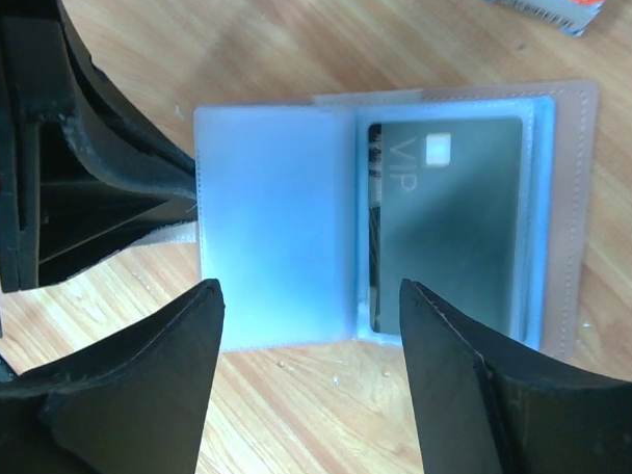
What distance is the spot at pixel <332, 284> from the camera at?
~0.183 metres
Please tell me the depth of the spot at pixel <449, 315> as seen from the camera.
~0.107 metres
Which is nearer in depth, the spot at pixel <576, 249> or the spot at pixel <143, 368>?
the spot at pixel <143, 368>
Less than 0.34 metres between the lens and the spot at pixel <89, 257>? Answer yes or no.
yes
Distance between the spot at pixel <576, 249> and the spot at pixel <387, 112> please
~0.087 metres
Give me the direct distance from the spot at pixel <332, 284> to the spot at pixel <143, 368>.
~0.110 metres
